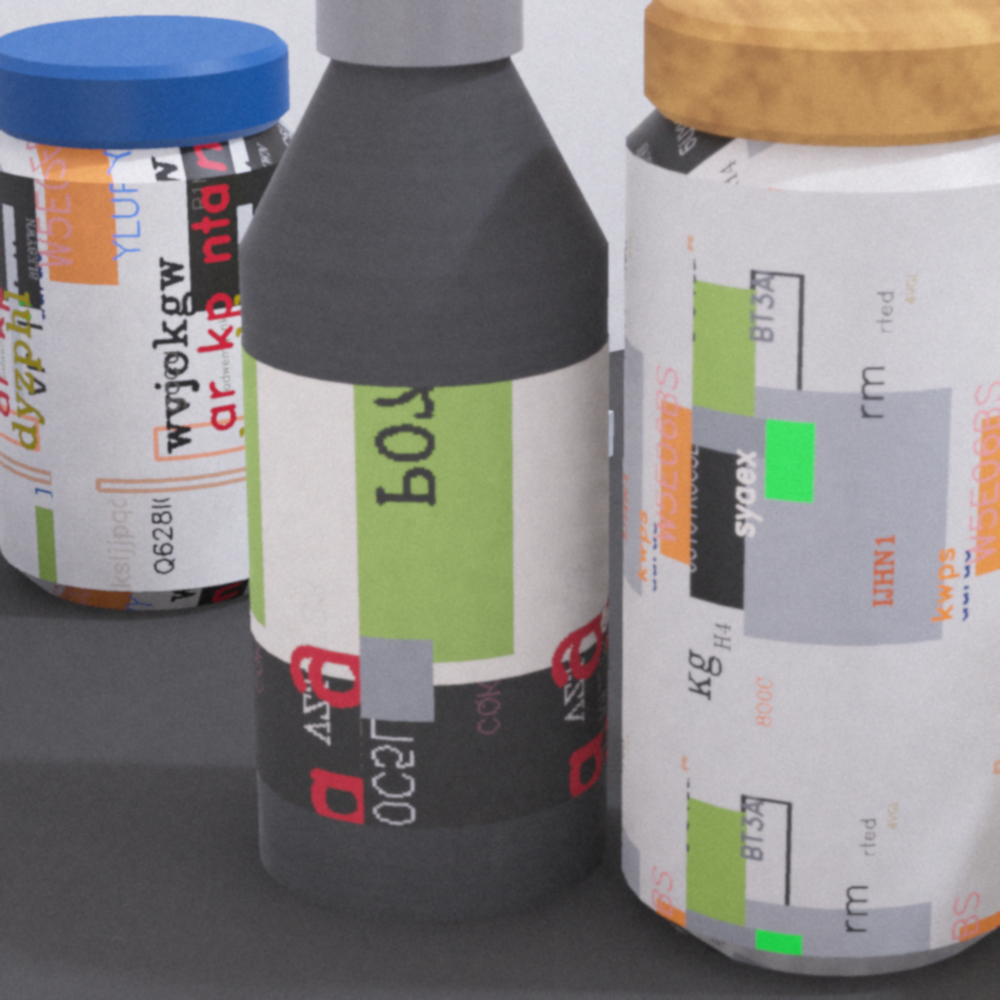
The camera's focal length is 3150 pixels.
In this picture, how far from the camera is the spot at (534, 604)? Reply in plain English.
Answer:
It's 45.7 centimeters away.
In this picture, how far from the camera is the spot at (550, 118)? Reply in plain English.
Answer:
It's 72.7 centimeters away.
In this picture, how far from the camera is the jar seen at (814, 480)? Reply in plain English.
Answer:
It's 42.0 centimeters away.
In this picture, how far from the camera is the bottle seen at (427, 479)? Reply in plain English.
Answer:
It's 44.5 centimeters away.
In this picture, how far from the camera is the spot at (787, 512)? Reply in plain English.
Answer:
It's 42.3 centimeters away.
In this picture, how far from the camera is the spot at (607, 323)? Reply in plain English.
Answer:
It's 46.3 centimeters away.
